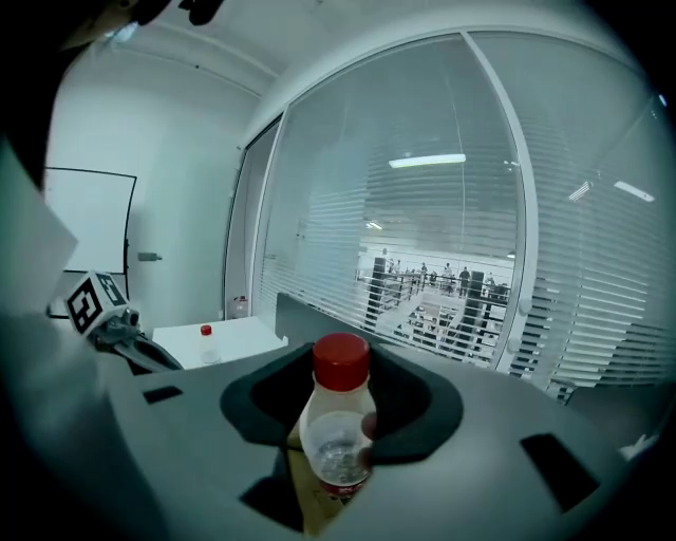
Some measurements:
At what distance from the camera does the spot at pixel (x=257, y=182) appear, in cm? About 194.9 cm.
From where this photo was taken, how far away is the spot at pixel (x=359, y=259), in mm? About 567 mm.
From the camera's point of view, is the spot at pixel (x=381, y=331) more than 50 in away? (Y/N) N.
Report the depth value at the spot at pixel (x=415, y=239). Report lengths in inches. About 17.3 in.
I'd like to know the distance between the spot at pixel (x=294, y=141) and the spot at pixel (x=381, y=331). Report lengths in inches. About 44.8 in.
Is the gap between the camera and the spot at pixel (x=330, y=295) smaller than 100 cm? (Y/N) Y.
